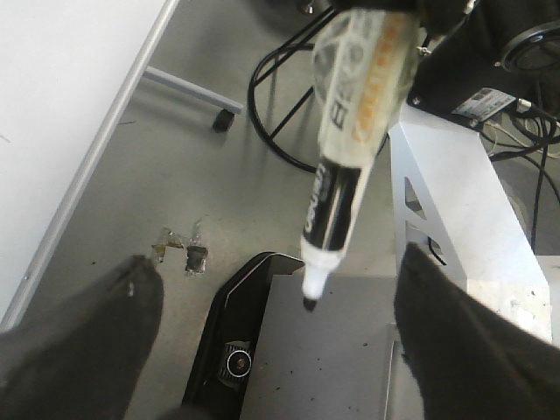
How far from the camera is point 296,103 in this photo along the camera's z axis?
136.5 cm

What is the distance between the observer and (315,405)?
0.64 meters

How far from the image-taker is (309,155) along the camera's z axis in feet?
4.30

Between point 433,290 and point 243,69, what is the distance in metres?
1.33

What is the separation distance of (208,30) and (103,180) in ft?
1.96

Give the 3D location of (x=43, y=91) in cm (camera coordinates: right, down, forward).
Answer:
(-19.4, -8.1, 35.4)

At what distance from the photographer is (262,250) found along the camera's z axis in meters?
1.15

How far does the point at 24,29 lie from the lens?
32.9 cm

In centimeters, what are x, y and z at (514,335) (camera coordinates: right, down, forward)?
(4.0, 2.5, 7.3)

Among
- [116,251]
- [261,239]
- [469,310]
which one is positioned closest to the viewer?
[469,310]

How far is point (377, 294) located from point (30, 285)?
452 mm

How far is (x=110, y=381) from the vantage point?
8.7 cm

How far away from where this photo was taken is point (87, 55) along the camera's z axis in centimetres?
39.5

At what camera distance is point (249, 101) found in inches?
51.58

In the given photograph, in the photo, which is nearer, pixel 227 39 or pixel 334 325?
pixel 334 325

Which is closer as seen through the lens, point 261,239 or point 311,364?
point 311,364

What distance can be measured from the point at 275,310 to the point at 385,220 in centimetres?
58.0

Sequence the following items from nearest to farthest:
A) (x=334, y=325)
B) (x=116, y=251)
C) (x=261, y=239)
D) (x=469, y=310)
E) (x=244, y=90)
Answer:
(x=469, y=310), (x=334, y=325), (x=116, y=251), (x=261, y=239), (x=244, y=90)

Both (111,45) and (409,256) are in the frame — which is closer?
(409,256)

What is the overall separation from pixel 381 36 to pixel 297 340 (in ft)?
2.37

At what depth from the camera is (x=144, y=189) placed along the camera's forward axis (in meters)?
1.11

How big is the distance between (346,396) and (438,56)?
1.492 feet

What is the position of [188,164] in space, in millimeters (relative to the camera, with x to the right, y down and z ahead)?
(-253, -70, 1178)
